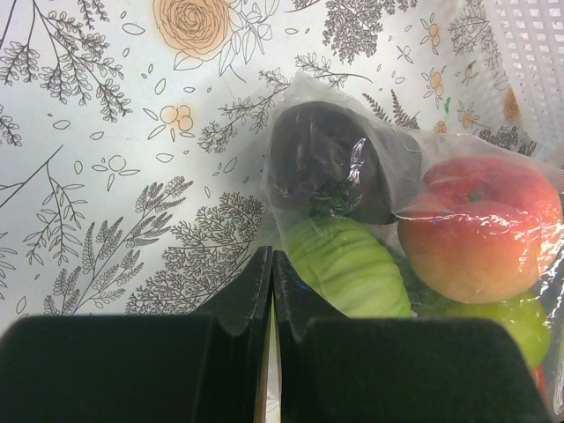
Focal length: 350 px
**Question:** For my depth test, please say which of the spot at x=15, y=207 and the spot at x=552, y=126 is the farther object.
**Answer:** the spot at x=552, y=126

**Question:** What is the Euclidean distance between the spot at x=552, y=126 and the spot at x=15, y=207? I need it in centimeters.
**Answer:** ~43.7 cm

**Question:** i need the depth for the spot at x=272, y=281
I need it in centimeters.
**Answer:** ~10.9 cm

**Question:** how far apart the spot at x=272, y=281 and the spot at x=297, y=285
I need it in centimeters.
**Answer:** ~1.1 cm

